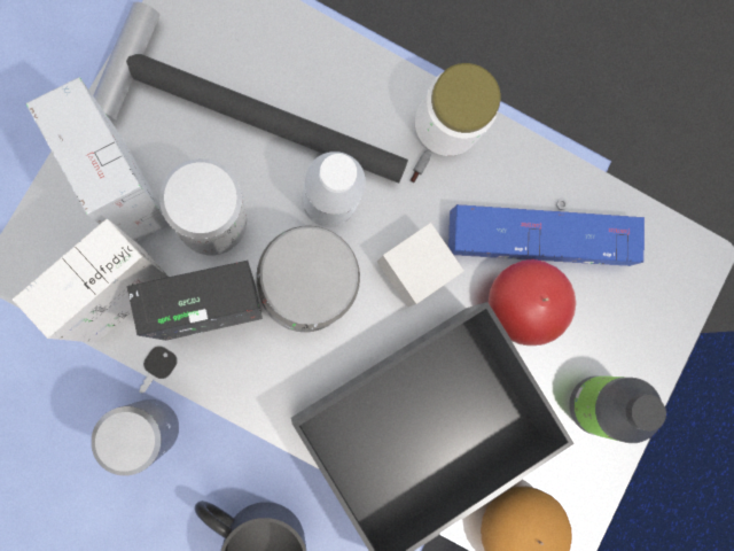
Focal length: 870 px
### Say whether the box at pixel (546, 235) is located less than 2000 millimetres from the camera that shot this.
yes

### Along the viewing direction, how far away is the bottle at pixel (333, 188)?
709 millimetres from the camera.

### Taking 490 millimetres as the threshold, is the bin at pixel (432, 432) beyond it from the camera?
yes

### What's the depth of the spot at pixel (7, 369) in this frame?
Roughly 794 millimetres from the viewpoint.

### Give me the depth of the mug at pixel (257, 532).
About 798 millimetres from the camera.

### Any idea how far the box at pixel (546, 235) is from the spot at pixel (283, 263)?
Just about 261 millimetres.

